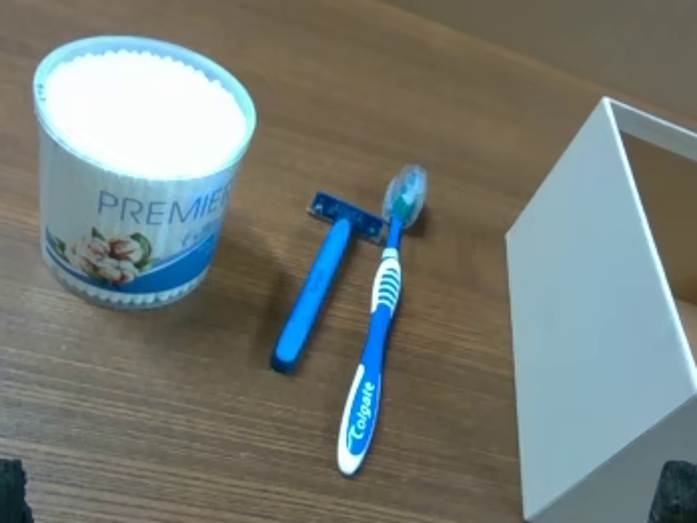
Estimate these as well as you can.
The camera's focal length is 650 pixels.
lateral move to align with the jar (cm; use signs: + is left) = 6.8
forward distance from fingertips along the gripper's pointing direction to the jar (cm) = 14.3
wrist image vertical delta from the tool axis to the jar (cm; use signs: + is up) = 0.2
